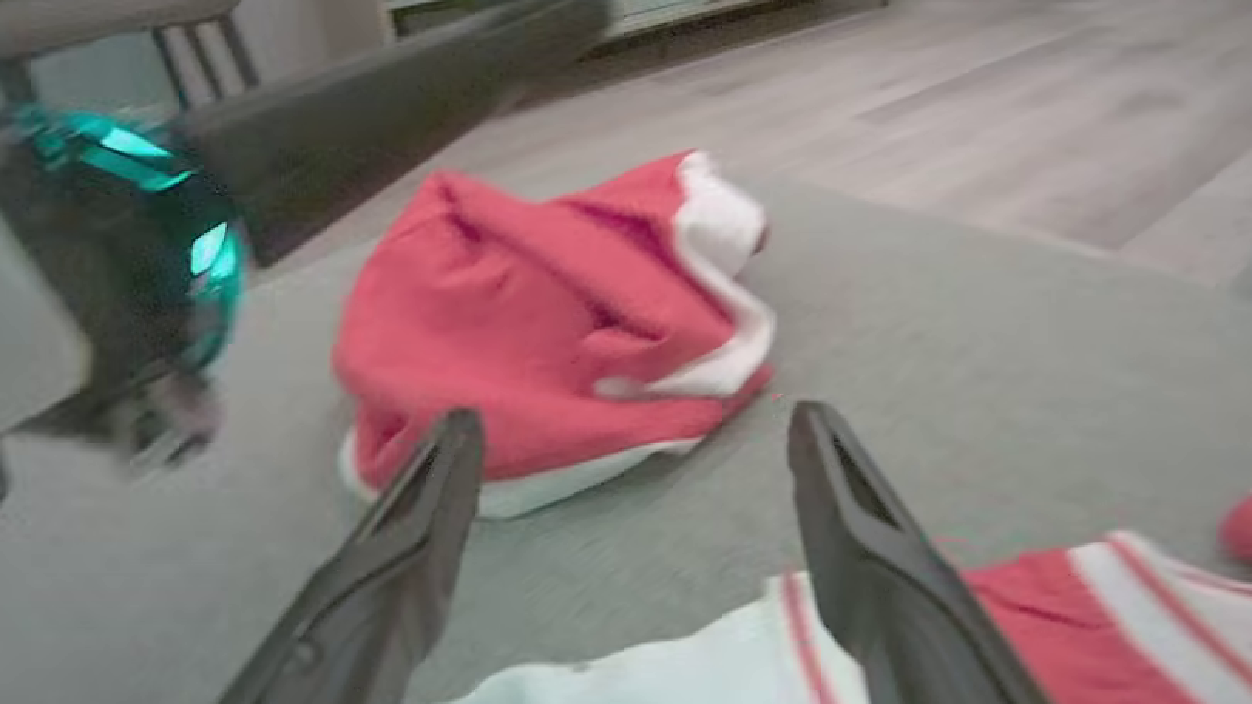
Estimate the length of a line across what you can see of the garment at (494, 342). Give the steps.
Actual size ≈ 16.4 cm
Edges: (333, 356), (773, 319)
Size in pixels = √((773 - 333)² + (356 - 319)²) = 442 px
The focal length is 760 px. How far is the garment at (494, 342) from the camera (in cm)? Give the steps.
Distance = focal length · actual size / size in pixels = 760 · 16.4 / 442 = 28.2 cm
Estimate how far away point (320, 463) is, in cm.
29.1
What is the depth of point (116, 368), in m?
0.115
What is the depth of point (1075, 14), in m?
2.424
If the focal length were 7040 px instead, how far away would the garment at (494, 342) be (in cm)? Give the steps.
Distance = focal length · actual size / size in pixels = 7040 · 16.4 / 442 = 261.2 cm
